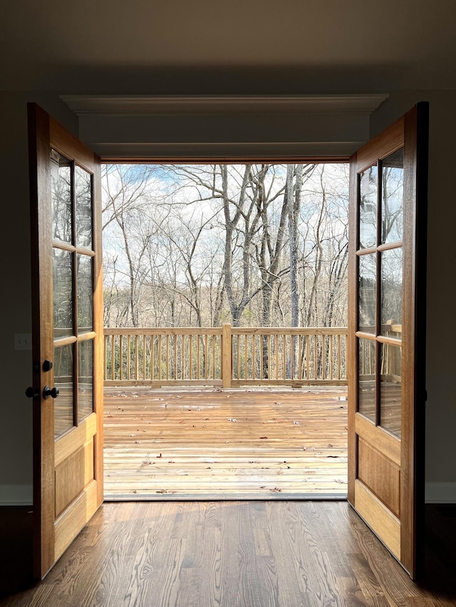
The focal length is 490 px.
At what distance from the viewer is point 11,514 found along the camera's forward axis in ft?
9.71

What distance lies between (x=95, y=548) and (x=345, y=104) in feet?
9.52

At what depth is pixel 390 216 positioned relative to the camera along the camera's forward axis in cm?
254

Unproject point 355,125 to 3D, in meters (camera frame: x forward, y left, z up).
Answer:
(3.04, -0.79, 1.11)

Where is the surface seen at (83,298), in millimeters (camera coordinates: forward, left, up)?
(2809, 837, 29)

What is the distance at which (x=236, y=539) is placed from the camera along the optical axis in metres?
2.63

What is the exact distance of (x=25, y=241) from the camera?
307cm

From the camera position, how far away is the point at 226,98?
9.54ft

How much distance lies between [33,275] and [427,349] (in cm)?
236

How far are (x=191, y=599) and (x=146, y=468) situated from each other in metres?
1.78

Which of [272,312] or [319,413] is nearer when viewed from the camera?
[319,413]

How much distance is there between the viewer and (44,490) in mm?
2225

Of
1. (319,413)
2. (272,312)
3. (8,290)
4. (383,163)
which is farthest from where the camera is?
(272,312)

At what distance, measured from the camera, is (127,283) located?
8.03 meters

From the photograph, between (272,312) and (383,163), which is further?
(272,312)

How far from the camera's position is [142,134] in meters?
3.02

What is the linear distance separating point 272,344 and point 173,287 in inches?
74.1

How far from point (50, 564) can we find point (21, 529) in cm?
54

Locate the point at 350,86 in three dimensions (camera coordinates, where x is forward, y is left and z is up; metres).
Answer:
(2.94, -0.74, 1.31)

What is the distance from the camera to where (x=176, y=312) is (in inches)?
321

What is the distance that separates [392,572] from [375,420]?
0.74 m

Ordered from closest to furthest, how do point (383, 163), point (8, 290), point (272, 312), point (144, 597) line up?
1. point (144, 597)
2. point (383, 163)
3. point (8, 290)
4. point (272, 312)

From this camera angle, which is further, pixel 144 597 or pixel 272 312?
pixel 272 312
